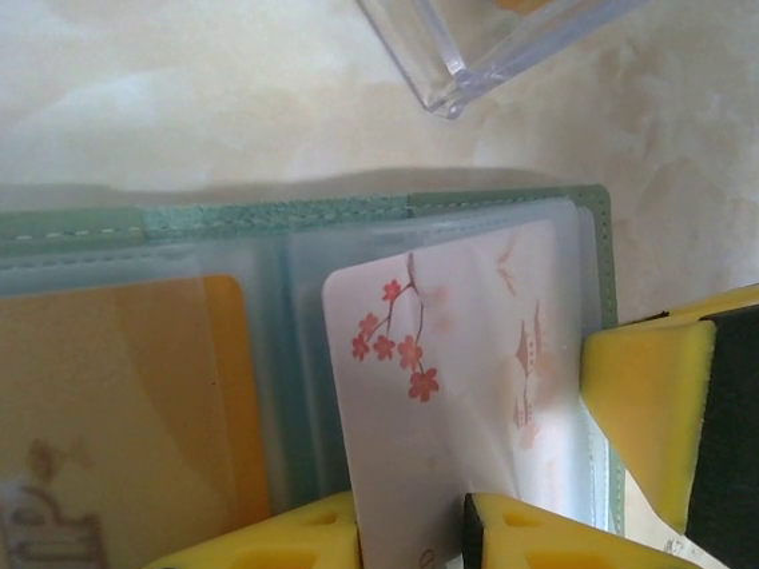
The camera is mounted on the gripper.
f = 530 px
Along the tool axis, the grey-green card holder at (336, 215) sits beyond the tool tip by 20 millimeters.
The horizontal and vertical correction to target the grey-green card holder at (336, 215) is 15 millimeters left and 49 millimeters up.
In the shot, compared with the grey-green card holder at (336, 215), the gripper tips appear lower.
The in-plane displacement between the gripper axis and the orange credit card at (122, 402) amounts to 42 millimeters left and 30 millimeters up.
